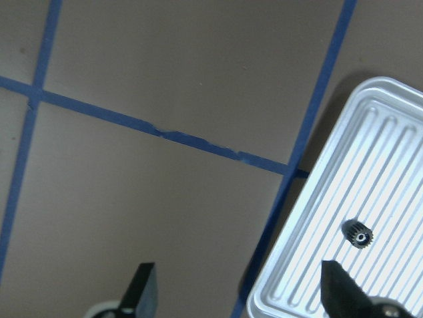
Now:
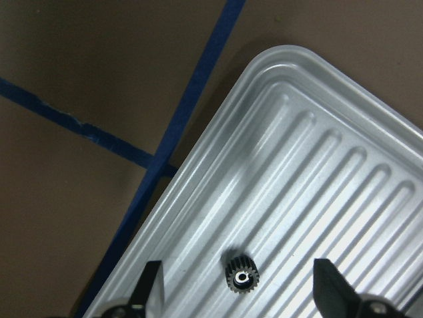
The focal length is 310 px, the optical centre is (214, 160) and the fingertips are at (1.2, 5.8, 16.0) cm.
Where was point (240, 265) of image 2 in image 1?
[359, 229]
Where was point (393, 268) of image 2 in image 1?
out of view
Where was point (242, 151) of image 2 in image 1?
[349, 151]
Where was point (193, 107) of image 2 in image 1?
[311, 127]
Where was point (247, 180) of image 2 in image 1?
[355, 170]
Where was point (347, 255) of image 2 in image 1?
out of view
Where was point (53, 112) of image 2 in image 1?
[217, 148]
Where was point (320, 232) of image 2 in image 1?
[409, 198]
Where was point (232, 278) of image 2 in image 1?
[355, 239]
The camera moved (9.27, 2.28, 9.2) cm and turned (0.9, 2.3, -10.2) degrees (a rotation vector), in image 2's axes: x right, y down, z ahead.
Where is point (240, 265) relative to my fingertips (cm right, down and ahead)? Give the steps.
In image 1: (359, 229)
Lens distortion: small
With the camera's turn undone = (359, 229) rotated by (-0.9, -2.3, 10.2) degrees = (330, 256)
Shift in x = 330 − 240 = 90 px
Pixels from centre = 330 − 214 = 116 px
Depth = (focal length × move right − pixels from centre × move ahead) / shift = (310 × 9.27 − 116 × 9.2) / 90 = (2873.7 − 1067.2) / 90 = 1806.5 / 90 = 20.1 cm
Right of the camera = (x − centre x) × depth / focal length = (240 − 214) × 20.1 / 310 = 1.7 cm
Down from the camera = (y − centre y) × depth / focal length = (265 − 160) × 20.1 / 310 = 6.8 cm
From the fingertips = (right, down, depth) − fingertips = (1.7, 6.8, 20.1) − (1.2, 5.8, 16.0) = (0.5, 1.0, 4.1) cm
Between the fingers? no
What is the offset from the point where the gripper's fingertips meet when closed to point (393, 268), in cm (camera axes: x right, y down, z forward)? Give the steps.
In image 1: out of view, so can't triangulate
Depth by eye ≈ 21.1 cm
Right of the camera = (x − centre x) × depth / focal length = (393 − 214) × 21.1 / 310 = 12.2 cm
Down from the camera = (y − centre y) × depth / focal length = (268 − 160) × 21.1 / 310 = 7.4 cm
From the fingertips = (right, down, depth) − fingertips = (12.2, 7.4, 21.1) − (1.2, 5.8, 16.0) = (11.0, 1.6, 5.1) cm
Between the fingers? no
